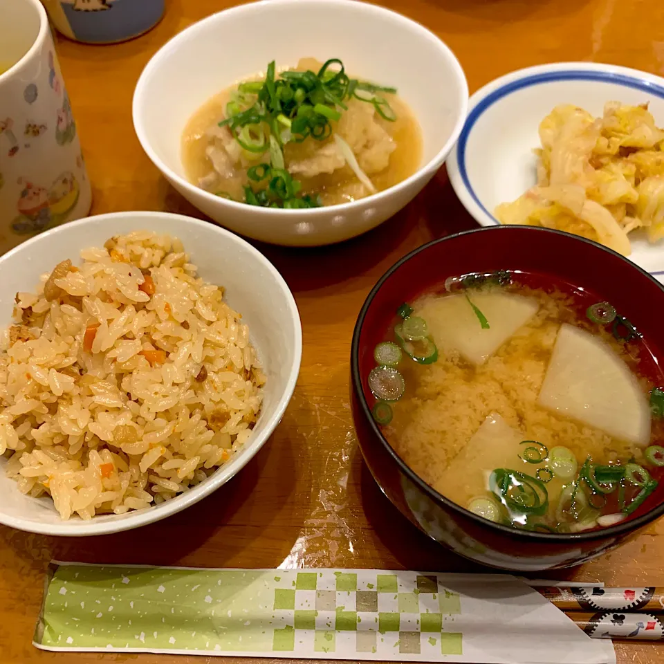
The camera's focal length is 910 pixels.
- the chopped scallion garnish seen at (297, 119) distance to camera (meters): 0.364
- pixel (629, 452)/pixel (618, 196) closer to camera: pixel (629, 452)
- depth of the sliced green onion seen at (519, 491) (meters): 0.285
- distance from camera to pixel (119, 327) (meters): 0.305
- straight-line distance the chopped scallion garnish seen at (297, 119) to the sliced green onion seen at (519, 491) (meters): 0.172
